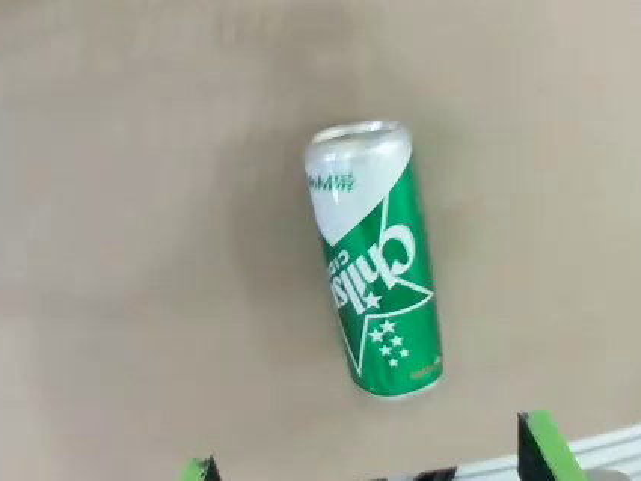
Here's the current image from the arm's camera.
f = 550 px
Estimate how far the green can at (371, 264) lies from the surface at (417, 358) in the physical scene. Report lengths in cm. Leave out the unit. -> 5.5
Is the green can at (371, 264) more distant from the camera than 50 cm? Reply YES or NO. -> NO
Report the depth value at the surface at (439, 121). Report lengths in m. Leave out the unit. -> 0.265
